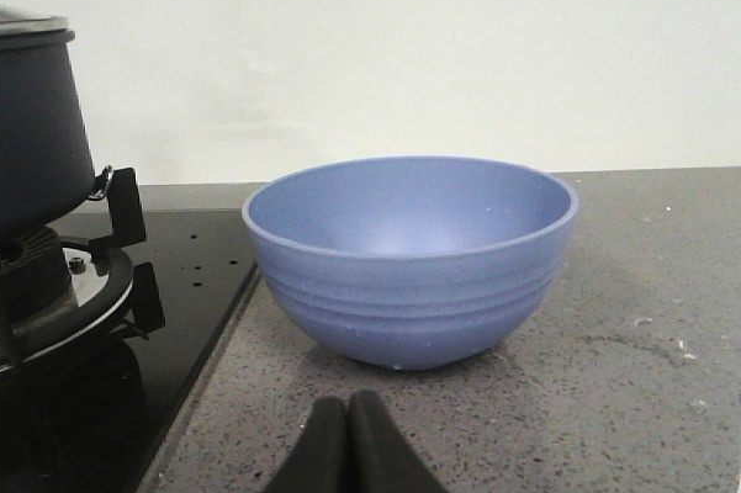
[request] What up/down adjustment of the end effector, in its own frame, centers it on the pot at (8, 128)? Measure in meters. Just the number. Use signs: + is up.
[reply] 0.037
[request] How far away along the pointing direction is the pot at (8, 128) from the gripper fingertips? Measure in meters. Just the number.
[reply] 0.175
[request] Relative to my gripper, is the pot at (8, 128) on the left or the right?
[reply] left
